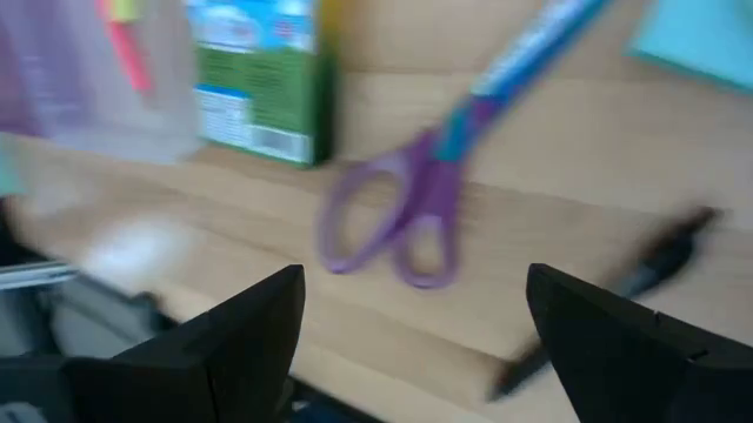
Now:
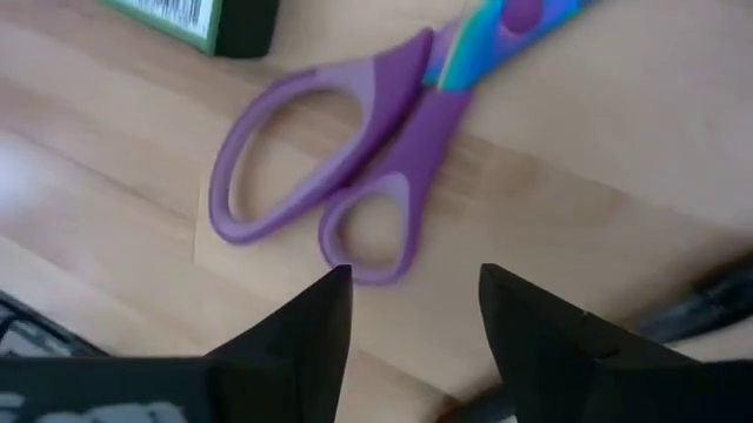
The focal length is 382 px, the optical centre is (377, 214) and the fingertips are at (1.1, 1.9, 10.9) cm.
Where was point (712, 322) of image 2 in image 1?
[658, 283]
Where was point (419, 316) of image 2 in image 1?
[469, 305]
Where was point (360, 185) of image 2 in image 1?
[410, 224]
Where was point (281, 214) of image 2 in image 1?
[365, 250]
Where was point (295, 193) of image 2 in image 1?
[371, 237]
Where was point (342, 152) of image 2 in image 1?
[393, 206]
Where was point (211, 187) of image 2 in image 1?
[317, 239]
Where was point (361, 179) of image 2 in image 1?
[410, 221]
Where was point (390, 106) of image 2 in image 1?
[415, 175]
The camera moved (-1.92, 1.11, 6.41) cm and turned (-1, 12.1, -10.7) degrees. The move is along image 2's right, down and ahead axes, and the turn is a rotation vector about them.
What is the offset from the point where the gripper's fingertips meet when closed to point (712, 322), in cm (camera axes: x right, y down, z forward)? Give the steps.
Match in image 1: (658, 283)
Lens distortion: small
Corrected for the turn = (658, 283) rotated by (1, -12.1, 10.7) degrees = (534, 307)
Disparity in x = 534 - 712 = -178 px
Pixels from centre = 534 - 377 = 157 px
Depth = (focal length * move right - pixels from centre * move ahead) / disparity = (382 * (-1.92) - 157 * 6.41) / (-178) = (-733.44 - 1006.37) / (-178) = -1739.81 / (-178) = 9.8 cm
Right of the camera = (x - centre x) * depth / focal length = (712 - 377) * 9.8 / 382 = 8.6 cm
Down from the camera = (y - centre y) * depth / focal length = (322 - 214) * 9.8 / 382 = 2.8 cm
From the fingertips = (right, down, depth) - fingertips = (8.6, 2.8, 9.8) - (1.1, 1.9, 10.9) = (7.5, 0.9, -1.1) cm
Between the fingers? no
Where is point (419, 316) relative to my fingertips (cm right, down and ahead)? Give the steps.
Match in image 1: (469, 305)
Lens distortion: small
Corrected for the turn = (469, 305) rotated by (1, -12.1, 10.7) degrees = (370, 304)
Disparity in x = 370 - 419 = -49 px
Pixels from centre = 370 - 377 = -7 px
Depth = (focal length * move right - pixels from centre * move ahead) / disparity = (382 * (-1.92) - (-7) * 6.41) / (-49) = (-733.44 - (-44.87)) / (-49) = -688.57 / (-49) = 14.1 cm
Right of the camera = (x - centre x) * depth / focal length = (419 - 377) * 14.1 / 382 = 1.6 cm
Down from the camera = (y - centre y) * depth / focal length = (316 - 214) * 14.1 / 382 = 3.8 cm
From the fingertips = (right, down, depth) - fingertips = (1.6, 3.8, 14.1) - (1.1, 1.9, 10.9) = (0.5, 1.9, 3.2) cm
Between the fingers? no
